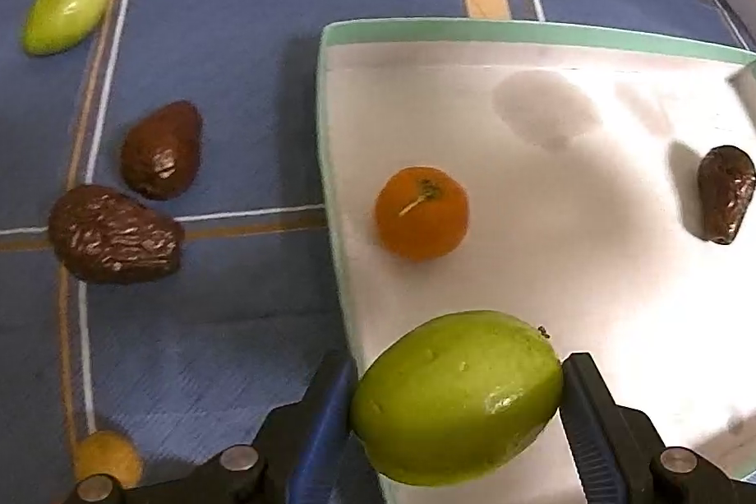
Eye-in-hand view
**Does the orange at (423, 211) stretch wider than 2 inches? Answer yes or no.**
No.

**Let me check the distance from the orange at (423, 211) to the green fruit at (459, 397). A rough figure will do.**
Straight-line distance, the orange at (423, 211) to the green fruit at (459, 397): 9 centimetres.

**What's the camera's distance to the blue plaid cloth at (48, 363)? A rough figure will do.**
The blue plaid cloth at (48, 363) sits 15 centimetres from the camera.

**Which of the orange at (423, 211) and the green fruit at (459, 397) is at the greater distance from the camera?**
Between the orange at (423, 211) and the green fruit at (459, 397), the object deeper in the scene is the orange.

